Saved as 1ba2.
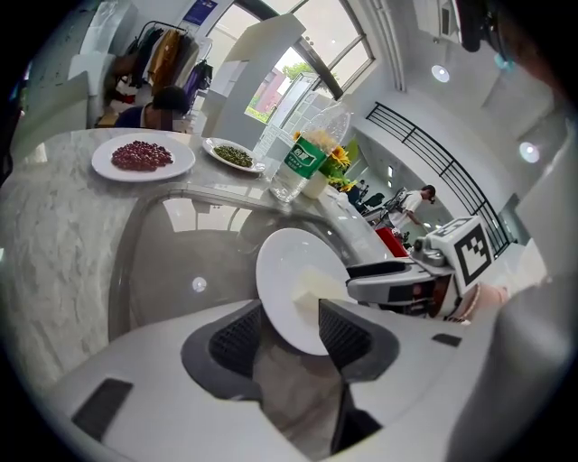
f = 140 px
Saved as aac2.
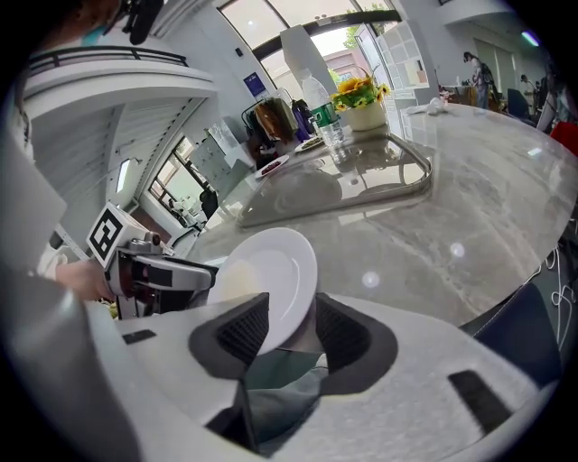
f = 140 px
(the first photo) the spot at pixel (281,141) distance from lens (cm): 252
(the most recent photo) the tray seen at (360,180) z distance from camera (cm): 19
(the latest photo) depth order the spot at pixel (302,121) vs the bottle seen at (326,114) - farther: spot at pixel (302,121)
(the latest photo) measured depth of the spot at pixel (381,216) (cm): 13
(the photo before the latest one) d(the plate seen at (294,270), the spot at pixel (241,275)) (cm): 6
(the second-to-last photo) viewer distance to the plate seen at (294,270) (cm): 16
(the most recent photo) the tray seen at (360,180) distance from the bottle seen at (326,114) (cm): 26
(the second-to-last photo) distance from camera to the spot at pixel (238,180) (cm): 23
